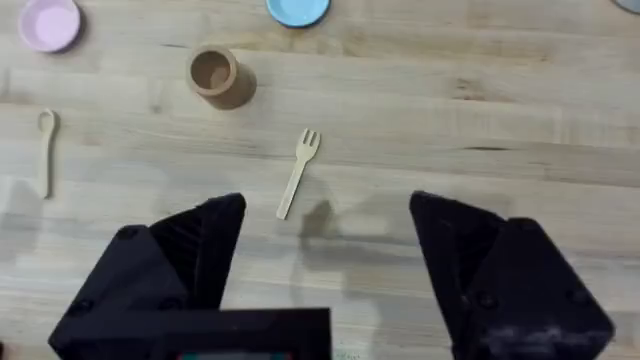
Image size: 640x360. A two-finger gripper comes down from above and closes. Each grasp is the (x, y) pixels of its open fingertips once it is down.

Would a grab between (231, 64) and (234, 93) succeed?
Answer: No

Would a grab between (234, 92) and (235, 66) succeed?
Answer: No

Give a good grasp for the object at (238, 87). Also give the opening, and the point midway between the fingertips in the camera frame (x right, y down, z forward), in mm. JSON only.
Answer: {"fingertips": [[195, 103], [246, 59]], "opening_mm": 79, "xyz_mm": [-120, -108, 426]}

